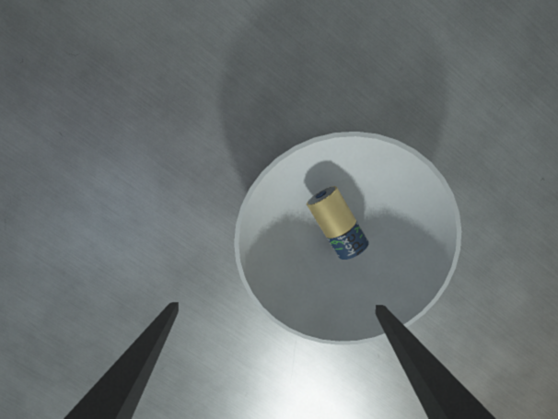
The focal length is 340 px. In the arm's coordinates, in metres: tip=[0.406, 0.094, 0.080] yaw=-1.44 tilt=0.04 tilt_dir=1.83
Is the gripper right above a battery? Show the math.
Battery: at (338, 223)
Going straight down, the gripper lands at: (279, 228)
Offset right in the picture ≈ 0.042 m
Offset up in the picture ≈ 0.013 m
Picture right, in the arm's axes = (cos(yaw), sin(yaw)) = (cos(-1.44), sin(-1.44)) = (0.130, -0.991)
Picture up, in the arm's axes = (-sin(yaw), cos(yaw)) = (0.991, 0.130)
Move = offset right × picture right + offset up × picture up = 0.042 × (0.130, -0.991) + 0.013 × (0.991, 0.130) = (0.018, -0.040) m
Goal = tip + move = (0.406, 0.094) + (0.018, -0.040) = (0.424, 0.054) m
Length of the move = √(0.018² + (-0.040)²) = 0.044 m
Lined up (within 0.02 m)? 0.044 ≥ 0.02, so no
